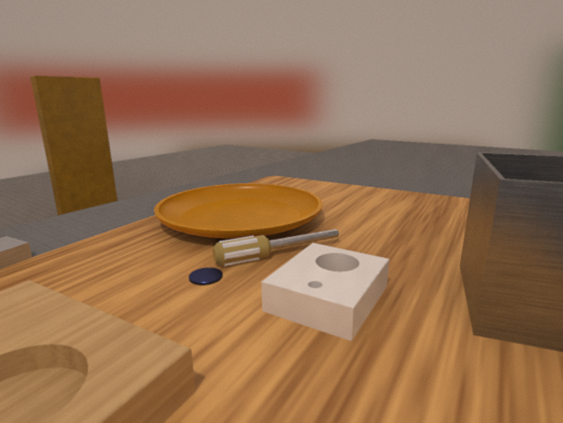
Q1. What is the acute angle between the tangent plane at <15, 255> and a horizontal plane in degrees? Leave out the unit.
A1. 90

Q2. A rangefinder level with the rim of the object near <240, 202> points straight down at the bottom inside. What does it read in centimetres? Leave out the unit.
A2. 1.3

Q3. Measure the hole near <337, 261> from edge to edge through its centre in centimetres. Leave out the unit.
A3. 2.6

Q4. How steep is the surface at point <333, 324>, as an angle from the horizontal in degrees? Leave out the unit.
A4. 90

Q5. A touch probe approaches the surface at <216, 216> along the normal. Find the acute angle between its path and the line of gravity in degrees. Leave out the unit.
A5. 0

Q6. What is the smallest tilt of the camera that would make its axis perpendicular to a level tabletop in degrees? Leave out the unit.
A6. 72

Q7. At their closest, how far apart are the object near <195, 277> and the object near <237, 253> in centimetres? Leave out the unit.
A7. 0.4

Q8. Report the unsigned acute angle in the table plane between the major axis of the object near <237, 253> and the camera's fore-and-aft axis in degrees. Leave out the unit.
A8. 66

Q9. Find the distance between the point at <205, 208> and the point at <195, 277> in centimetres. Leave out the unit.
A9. 14.5

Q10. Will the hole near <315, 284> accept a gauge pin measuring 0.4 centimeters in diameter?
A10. yes

